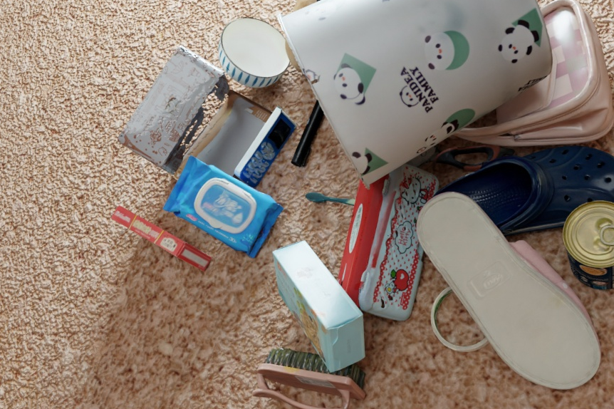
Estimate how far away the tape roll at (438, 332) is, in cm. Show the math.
Edge pixels: (438, 294), (478, 349)
Actual size across the view ≈ 8.6 cm
Size in pixels = √((478 - 438)² + (349 - 294)²) = 68 px
Focal length ≈ 650 px
Depth = focal length · actual size / size in pixels = 650 · 8.6 / 68 = 82.2 cm
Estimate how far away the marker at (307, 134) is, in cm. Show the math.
Edge pixels: (319, 103), (295, 166)
Actual size across the view ≈ 10.4 cm
Size in pixels = √((319 - 295)² + (166 - 103)²) = 67 px
Depth = focal length · actual size / size in pixels = 650 · 10.4 / 67 = 100.9 cm
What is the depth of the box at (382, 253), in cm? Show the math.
Edge pixels: (404, 164), (371, 314)
Actual size across the view ≈ 20.3 cm
Size in pixels = √((404 - 371)² + (314 - 164)²) = 154 px
Depth = focal length · actual size / size in pixels = 650 · 20.3 / 154 = 85.7 cm
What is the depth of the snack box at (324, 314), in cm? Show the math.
Edge pixels: (284, 246), (359, 361)
Actual size across the view ≈ 17.4 cm
Size in pixels = √((359 - 284)² + (361 - 246)²) = 137 px
Depth = focal length · actual size / size in pixels = 650 · 17.4 / 137 = 82.6 cm
